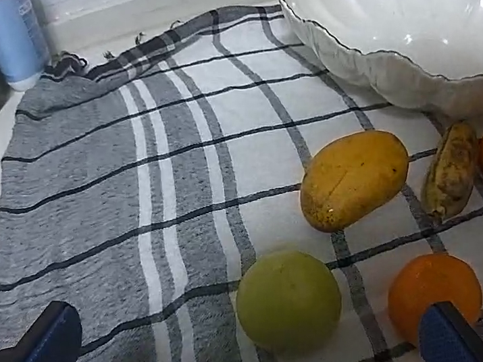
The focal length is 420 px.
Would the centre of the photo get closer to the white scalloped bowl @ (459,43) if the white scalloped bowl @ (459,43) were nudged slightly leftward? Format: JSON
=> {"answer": "yes"}
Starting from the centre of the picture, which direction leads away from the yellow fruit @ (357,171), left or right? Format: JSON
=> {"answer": "left"}
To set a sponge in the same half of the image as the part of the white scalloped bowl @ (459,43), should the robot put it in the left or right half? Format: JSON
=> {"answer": "right"}
